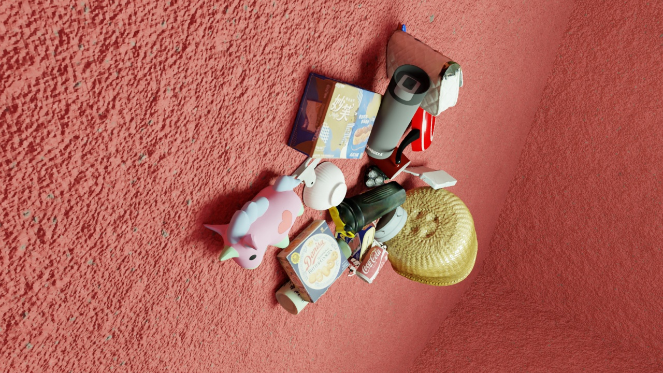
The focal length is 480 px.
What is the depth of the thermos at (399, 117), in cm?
110.2
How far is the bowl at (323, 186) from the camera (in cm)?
110.7
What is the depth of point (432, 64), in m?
1.05
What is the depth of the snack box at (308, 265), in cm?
114.9
